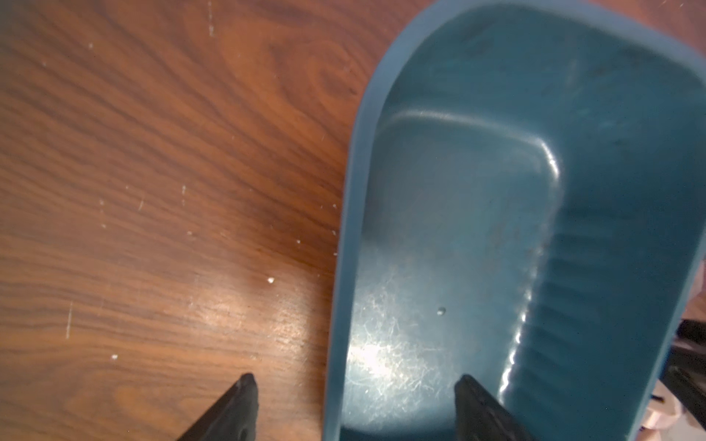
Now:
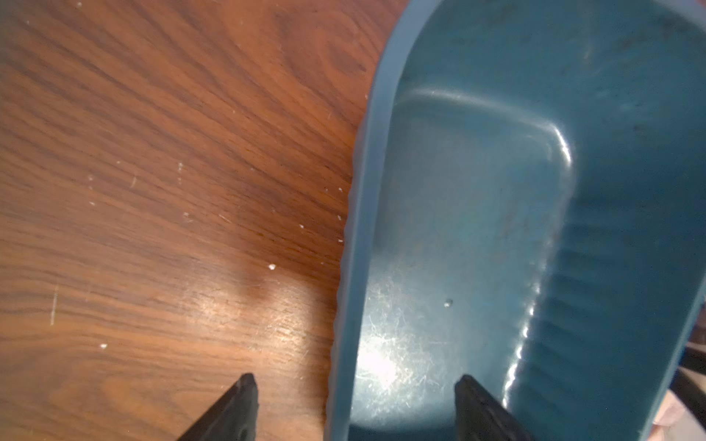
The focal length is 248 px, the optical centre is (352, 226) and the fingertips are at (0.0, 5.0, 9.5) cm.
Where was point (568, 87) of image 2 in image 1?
[550, 106]
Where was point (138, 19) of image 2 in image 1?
[144, 56]
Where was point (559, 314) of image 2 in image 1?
[550, 320]
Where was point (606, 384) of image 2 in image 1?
[595, 390]
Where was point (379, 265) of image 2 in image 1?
[372, 277]
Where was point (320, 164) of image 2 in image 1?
[314, 182]
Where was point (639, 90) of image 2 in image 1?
[618, 110]
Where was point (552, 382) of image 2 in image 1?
[545, 386]
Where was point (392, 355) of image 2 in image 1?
[387, 362]
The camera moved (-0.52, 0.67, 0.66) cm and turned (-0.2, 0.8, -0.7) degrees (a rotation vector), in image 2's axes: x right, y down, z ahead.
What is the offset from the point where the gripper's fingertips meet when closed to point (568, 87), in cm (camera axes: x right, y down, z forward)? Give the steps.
In image 1: (550, 106)
Lens distortion: small
With the camera's turn undone = (550, 106) rotated by (0.2, -0.8, 0.7) degrees = (546, 109)
Shift in x = 546 - 568 = -22 px
Pixels from centre = 546 - 352 = 194 px
Depth = (focal length * move right - pixels from centre * move ahead) / shift = (248 * (-0.52) - 194 * 0.66) / (-22) = (-128.96 - 128.04) / (-22) = -257 / (-22) = 11.7 cm
Right of the camera: about 10.2 cm
Down from the camera: about -6.2 cm
Offset = (right, down, depth) - fingertips = (10.2, -6.2, 11.7) - (0.0, 5.0, 9.5) = (10.2, -11.2, 2.2) cm
Would the fingertips close on that exact spot? no
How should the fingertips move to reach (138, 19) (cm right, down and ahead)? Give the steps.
In image 1: (144, 56)
Lens distortion: small
With the camera's turn undone = (144, 56) rotated by (0.2, -0.8, 0.7) degrees = (140, 50)
Shift in y = 50 - 19 = 31 px
Pixels from centre = 50 - 226 = -176 px
Depth = (focal length * move down - pixels from centre * move ahead) / shift = (248 * 0.67 - (-176) * 0.66) / 31 = (166.16 - (-116.16)) / 31 = 282.32 / 31 = 9.1 cm
Right of the camera: about -7.9 cm
Down from the camera: about -7.2 cm
Offset = (right, down, depth) - fingertips = (-7.9, -7.2, 9.1) - (0.0, 5.0, 9.5) = (-7.9, -12.2, -0.4) cm
Would the fingertips close on that exact spot? no
